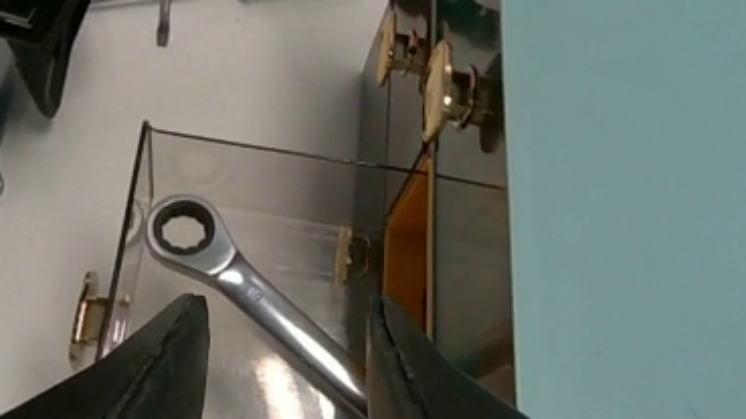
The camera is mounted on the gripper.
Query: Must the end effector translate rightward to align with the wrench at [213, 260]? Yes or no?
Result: No.
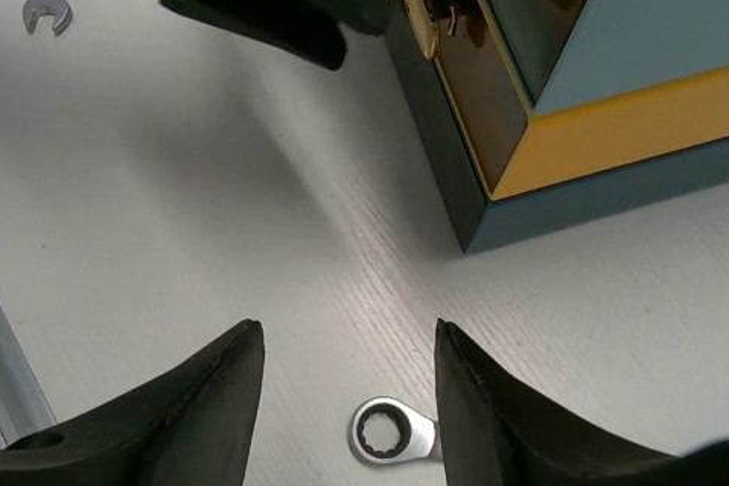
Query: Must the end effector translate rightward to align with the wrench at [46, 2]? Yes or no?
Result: No.
